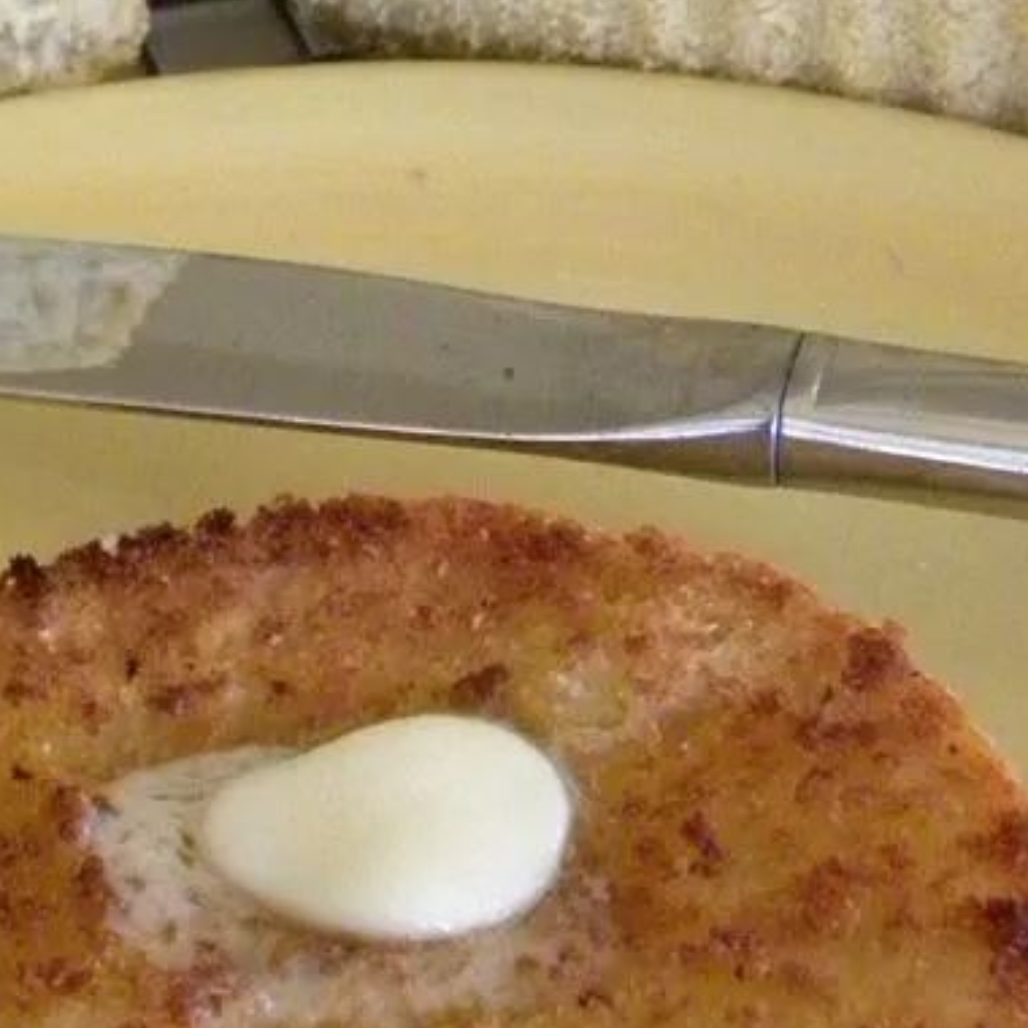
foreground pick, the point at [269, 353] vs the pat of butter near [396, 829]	pat of butter near [396, 829]
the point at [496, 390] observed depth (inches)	13.6
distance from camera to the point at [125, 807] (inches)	12.2
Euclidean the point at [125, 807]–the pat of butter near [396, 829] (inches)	0.7
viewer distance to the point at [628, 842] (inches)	12.1
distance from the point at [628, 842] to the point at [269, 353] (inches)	2.2
